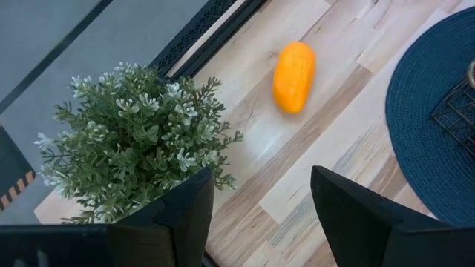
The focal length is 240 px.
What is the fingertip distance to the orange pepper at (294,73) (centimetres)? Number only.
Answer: 26.6
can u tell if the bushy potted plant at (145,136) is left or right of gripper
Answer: left
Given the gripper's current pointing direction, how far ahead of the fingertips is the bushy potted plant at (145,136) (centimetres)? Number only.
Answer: 9.0
